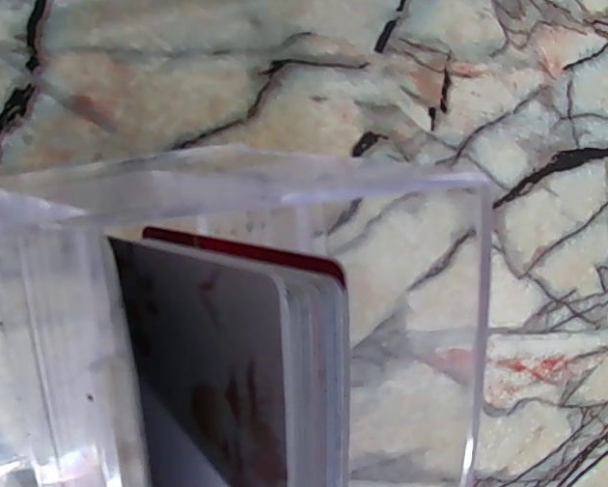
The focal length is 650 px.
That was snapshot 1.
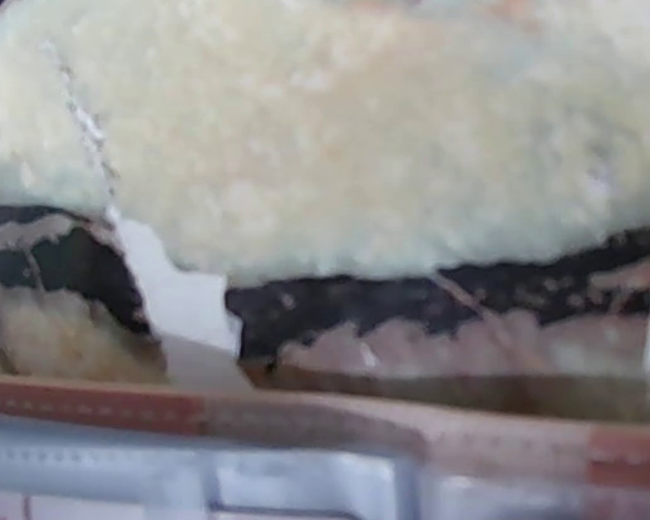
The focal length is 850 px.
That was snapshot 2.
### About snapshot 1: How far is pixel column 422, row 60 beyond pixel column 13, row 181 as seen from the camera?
About 4.0 cm

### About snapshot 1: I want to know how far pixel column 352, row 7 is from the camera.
About 16.2 cm

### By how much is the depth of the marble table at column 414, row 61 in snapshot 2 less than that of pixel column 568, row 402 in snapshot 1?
14.2 cm

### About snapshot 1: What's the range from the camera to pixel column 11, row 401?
About 14.3 cm

